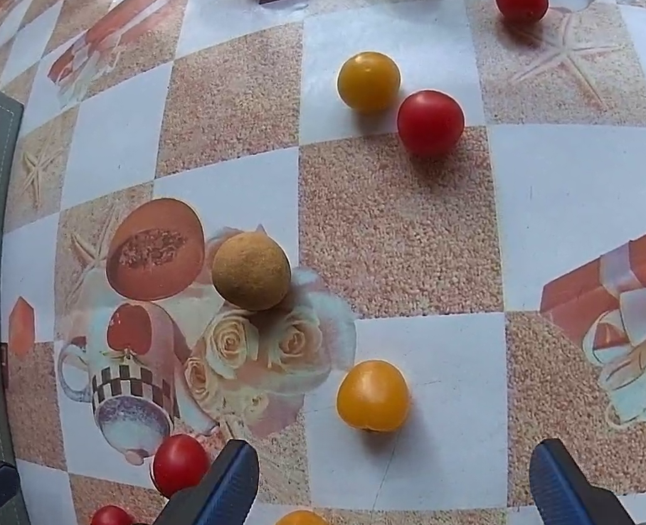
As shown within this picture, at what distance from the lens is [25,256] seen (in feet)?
0.659

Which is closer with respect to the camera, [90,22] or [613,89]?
[613,89]

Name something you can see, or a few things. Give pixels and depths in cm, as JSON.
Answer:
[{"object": "brown round fruit", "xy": [251, 272], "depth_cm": 13.0}, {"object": "yellow tomato", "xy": [372, 397], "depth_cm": 11.7}]

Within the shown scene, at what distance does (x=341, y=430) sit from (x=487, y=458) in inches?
1.89

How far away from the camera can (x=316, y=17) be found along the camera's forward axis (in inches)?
6.57

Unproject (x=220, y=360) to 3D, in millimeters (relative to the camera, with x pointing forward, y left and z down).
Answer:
(152, 37, 34)

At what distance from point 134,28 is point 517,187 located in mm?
215

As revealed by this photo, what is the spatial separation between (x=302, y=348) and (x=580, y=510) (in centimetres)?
9.8

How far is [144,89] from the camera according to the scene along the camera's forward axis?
190 mm

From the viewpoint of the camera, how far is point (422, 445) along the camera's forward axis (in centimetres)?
12.5

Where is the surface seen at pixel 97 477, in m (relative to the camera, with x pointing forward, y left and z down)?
(0.164, 0.108, 0.091)

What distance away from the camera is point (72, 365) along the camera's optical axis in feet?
0.579

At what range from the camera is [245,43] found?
0.576ft

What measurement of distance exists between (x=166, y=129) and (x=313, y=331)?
11.3 centimetres

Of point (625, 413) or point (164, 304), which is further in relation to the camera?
point (164, 304)

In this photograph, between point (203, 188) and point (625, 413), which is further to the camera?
point (203, 188)

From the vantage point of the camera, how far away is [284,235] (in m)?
0.152

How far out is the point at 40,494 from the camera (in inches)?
6.98
